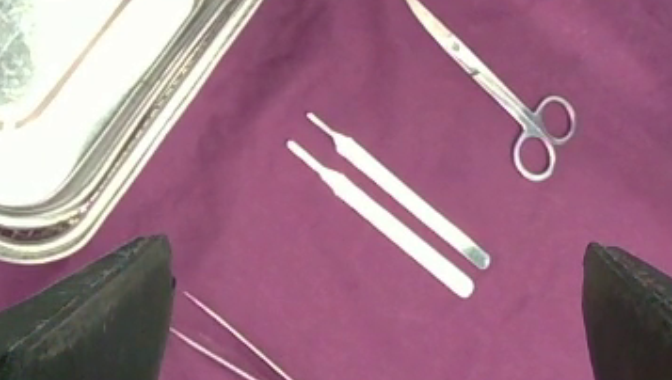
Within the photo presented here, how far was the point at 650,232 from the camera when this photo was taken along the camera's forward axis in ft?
1.561

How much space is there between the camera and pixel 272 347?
0.373 meters

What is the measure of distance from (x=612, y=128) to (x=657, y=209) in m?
0.058

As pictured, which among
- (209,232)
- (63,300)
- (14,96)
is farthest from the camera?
(209,232)

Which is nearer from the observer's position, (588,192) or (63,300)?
(63,300)

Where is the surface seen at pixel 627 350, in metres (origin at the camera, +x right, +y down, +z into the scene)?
(0.043, 0.024, 0.119)

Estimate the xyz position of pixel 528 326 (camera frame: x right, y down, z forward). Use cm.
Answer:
(10.4, 7.3, 43.4)

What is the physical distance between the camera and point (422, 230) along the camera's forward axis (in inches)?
16.22

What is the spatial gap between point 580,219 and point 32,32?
298 mm

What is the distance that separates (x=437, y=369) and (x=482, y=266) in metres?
0.059

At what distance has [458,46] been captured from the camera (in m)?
0.428

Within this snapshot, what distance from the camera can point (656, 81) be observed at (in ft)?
1.600

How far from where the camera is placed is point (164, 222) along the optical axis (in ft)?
1.170

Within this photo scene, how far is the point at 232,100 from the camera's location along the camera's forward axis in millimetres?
374

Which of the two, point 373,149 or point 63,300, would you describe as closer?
point 63,300

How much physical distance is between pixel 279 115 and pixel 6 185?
0.397ft

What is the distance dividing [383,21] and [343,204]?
9.6cm

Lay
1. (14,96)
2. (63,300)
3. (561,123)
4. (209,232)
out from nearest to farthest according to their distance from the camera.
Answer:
(63,300) → (14,96) → (209,232) → (561,123)

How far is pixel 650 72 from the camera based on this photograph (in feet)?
1.595

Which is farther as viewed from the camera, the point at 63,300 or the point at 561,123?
the point at 561,123

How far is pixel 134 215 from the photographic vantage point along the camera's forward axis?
35.1cm

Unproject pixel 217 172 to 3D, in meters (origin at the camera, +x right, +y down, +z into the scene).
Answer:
(-0.052, -0.008, 0.368)

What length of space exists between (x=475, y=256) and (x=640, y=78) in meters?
0.163
